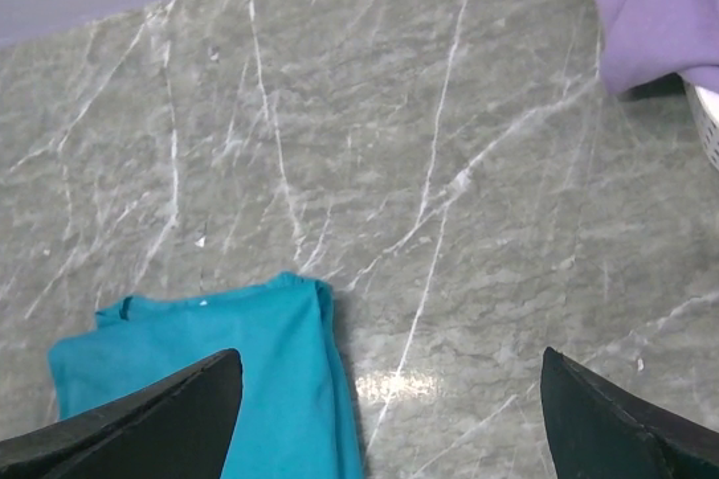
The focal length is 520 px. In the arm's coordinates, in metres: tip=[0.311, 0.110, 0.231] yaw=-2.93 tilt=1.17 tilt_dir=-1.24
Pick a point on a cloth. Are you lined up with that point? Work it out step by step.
Cloth: pixel (715, 35)
Going straight down, the gripper lands at: (495, 412)
Error right in the picture ≈ 0.141 m
Error up in the picture ≈ 0.192 m
Picture right, in the arm's axes = (cos(yaw), sin(yaw)) = (cos(-2.93), sin(-2.93)) = (-0.978, -0.210)
Picture up, in the arm's axes = (-sin(yaw), cos(yaw)) = (0.210, -0.978)
Move = error right × picture right + error up × picture up = 0.141 × (-0.978, -0.210) + 0.192 × (0.210, -0.978) = (-0.098, -0.217) m
Target = tip + move = (0.311, 0.110) + (-0.098, -0.217) = (0.213, -0.107) m
Length of the move = √((-0.098)² + (-0.217)²) = 0.238 m
Lined up (within 0.02 m)? 0.238 ≥ 0.02, so no
